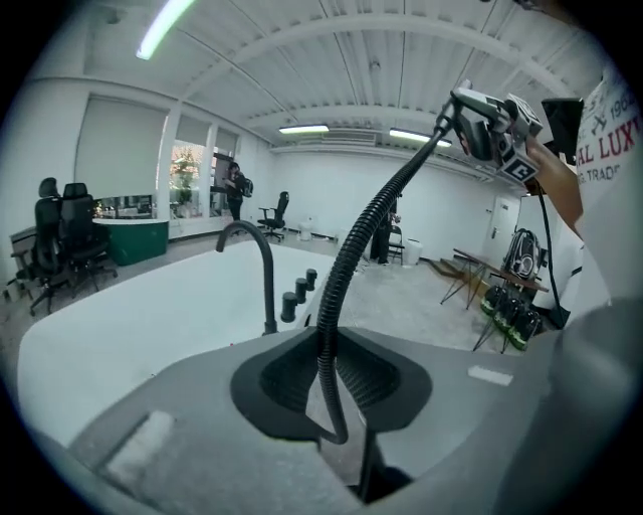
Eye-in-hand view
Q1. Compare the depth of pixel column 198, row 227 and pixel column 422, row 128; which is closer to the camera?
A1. pixel column 422, row 128

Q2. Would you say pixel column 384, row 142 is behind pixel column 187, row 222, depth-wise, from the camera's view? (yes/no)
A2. yes

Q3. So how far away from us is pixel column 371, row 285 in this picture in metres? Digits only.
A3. 1.92

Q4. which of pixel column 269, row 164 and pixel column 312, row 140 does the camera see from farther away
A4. pixel column 269, row 164

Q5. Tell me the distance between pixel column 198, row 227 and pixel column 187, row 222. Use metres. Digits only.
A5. 0.27

